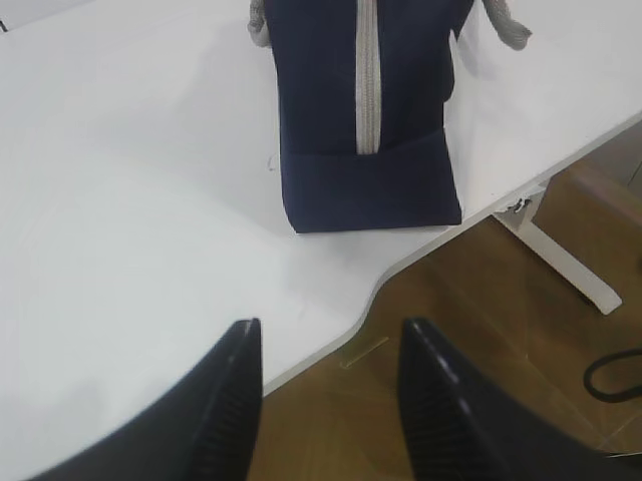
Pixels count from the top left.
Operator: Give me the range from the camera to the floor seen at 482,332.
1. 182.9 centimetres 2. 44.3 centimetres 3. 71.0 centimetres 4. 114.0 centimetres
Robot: 4
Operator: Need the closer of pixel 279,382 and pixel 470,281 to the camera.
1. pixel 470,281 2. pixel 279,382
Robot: 2
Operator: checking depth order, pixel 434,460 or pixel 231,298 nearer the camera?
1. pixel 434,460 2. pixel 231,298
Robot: 1
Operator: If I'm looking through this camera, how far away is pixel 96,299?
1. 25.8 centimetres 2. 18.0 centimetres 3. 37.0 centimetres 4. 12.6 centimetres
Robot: 3
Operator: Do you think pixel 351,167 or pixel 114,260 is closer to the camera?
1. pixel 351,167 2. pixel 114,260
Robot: 1
